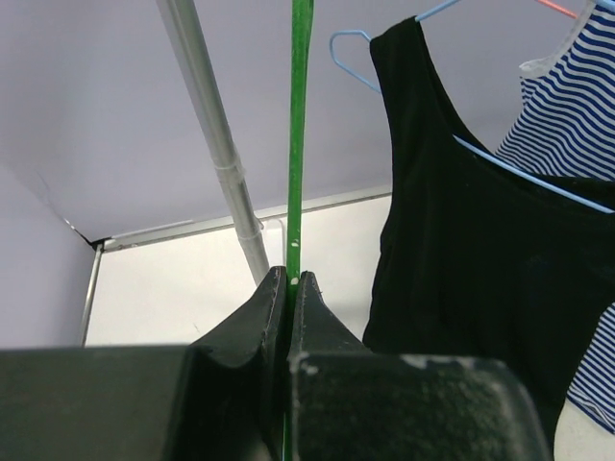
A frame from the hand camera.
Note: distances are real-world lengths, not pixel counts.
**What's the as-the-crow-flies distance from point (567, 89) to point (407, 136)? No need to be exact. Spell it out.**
Twenty-one centimetres.

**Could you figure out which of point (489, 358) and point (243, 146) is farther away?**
Point (243, 146).

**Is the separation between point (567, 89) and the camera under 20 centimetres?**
No.

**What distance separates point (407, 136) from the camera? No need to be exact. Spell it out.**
Thirty-six centimetres.

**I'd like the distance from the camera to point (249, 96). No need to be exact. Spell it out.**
Fifty-five centimetres.

